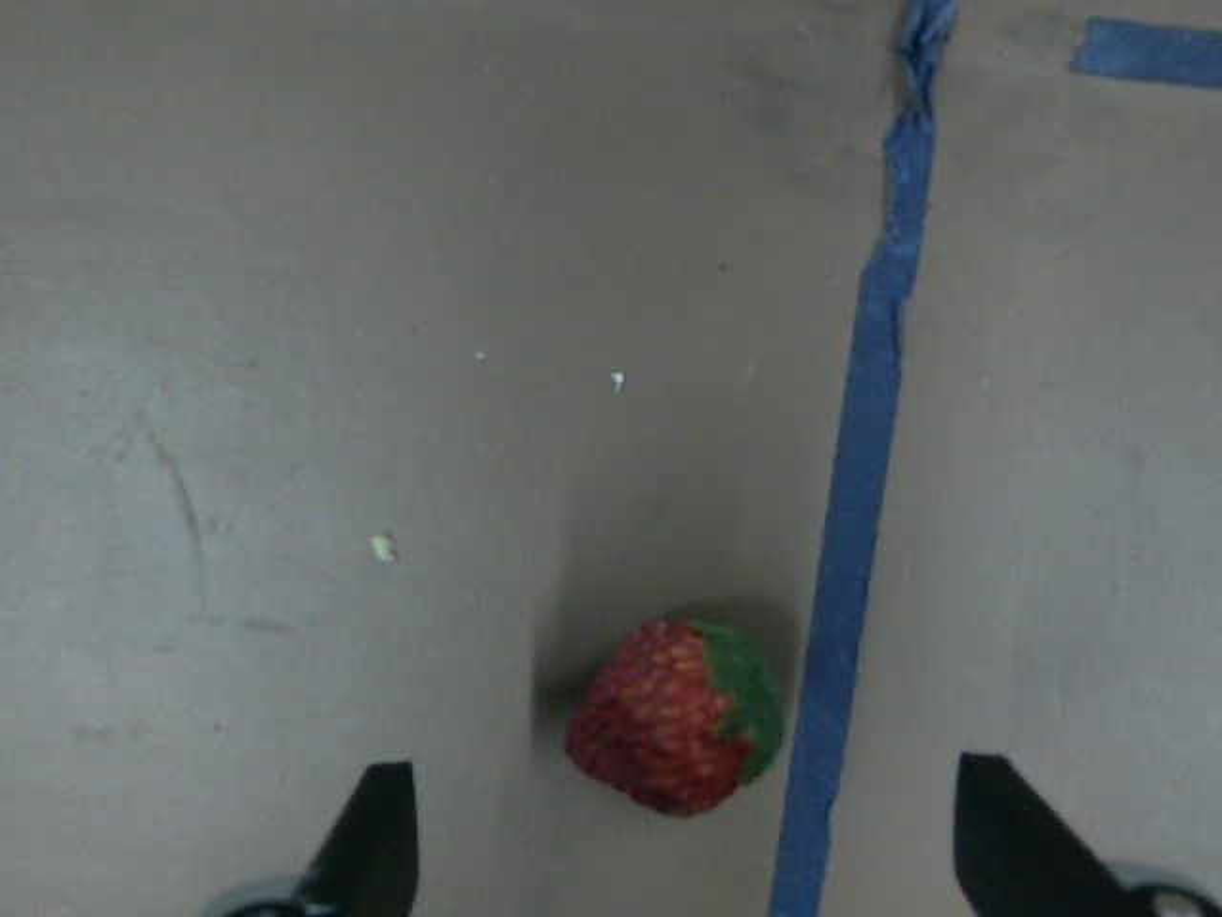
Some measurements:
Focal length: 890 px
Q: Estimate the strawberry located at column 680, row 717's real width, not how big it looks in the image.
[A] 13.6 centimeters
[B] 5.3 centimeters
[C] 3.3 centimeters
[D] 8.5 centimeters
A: [C] 3.3 centimeters
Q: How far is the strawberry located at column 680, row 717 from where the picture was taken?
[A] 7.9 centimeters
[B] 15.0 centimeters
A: [B] 15.0 centimeters
